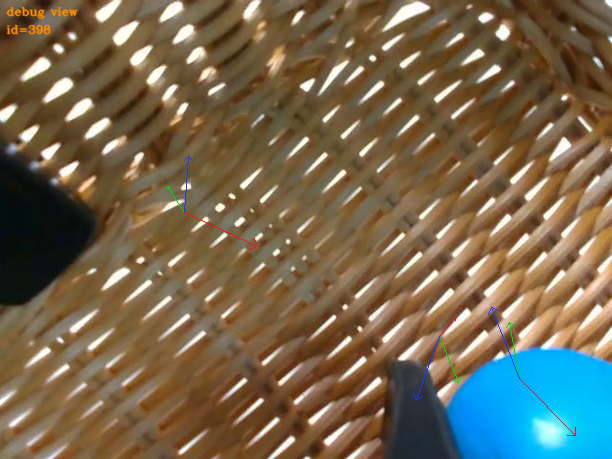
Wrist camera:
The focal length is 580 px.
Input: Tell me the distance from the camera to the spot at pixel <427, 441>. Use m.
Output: 0.087 m.
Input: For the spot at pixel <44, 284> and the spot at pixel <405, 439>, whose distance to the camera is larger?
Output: The spot at pixel <44, 284>.
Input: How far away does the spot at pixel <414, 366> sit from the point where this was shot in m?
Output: 0.115 m.
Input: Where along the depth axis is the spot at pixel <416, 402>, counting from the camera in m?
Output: 0.099 m.
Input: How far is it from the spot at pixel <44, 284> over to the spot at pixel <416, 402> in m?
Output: 0.076 m.
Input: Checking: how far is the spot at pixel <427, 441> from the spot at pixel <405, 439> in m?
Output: 0.003 m.
